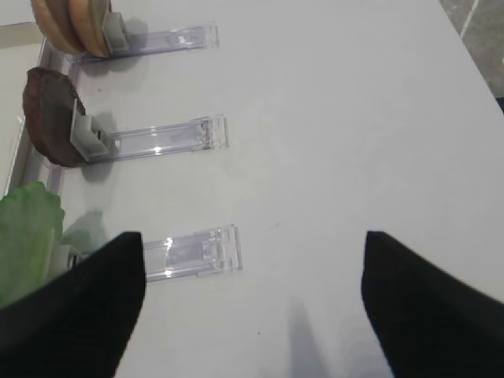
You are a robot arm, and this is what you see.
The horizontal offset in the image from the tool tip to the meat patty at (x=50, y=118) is 156 millimeters left.
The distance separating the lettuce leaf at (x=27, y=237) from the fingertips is 194 millimeters.
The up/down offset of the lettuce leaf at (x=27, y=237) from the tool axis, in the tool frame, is 60 millimeters down.
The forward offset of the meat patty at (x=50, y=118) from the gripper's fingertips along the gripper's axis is 191 millimeters.
